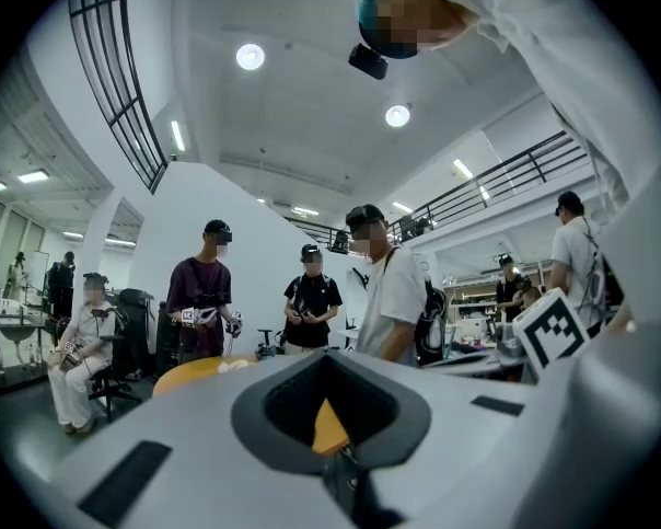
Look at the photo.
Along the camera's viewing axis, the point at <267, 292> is 2.57 m out.
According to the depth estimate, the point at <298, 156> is 5.18 m from the camera.
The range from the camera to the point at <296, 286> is 1.43 m.
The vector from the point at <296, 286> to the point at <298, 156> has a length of 5.56 m.
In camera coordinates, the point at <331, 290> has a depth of 1.42 m.
